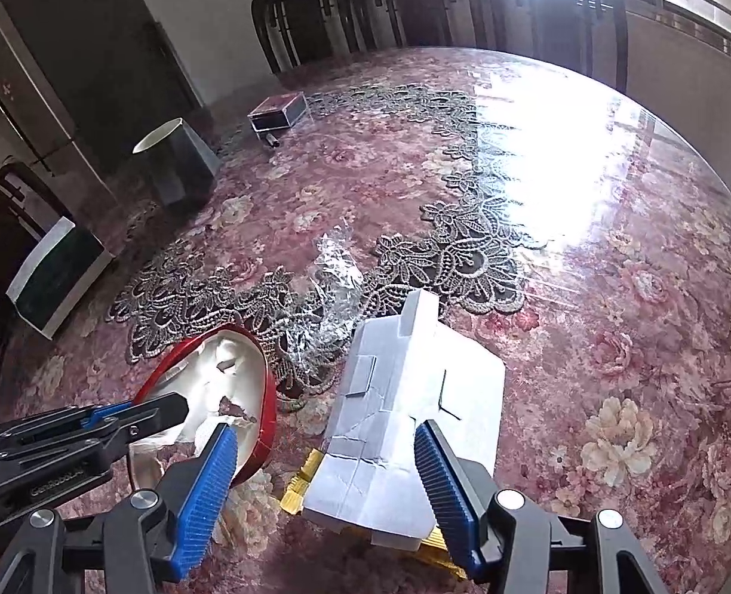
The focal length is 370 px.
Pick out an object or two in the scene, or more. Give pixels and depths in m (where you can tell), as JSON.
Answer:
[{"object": "gold wrapper", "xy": [300, 491]}, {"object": "flattened white cardboard box", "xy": [414, 396], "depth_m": 0.177}]

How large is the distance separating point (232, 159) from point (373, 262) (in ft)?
1.108

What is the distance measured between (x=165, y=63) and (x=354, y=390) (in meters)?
1.837

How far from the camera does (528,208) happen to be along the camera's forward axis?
32.1 centimetres

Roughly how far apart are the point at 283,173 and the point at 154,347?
0.864ft

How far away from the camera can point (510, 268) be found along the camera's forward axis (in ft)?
0.924

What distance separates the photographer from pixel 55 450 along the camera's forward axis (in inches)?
3.92

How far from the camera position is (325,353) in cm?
26.7

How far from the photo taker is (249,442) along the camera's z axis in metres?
0.180

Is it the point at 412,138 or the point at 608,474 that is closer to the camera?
the point at 608,474

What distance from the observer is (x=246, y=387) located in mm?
199

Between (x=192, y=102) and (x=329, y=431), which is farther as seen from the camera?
(x=192, y=102)

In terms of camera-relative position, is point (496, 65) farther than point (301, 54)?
No

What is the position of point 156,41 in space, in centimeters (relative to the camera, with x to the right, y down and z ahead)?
(-90.0, -123.5, 119.1)

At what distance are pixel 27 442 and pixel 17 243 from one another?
3.104 feet

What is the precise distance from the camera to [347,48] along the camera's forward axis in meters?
1.034

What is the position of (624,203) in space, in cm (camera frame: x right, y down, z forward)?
(27.3, -10.5, 30.5)

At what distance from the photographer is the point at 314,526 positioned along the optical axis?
19.1 centimetres
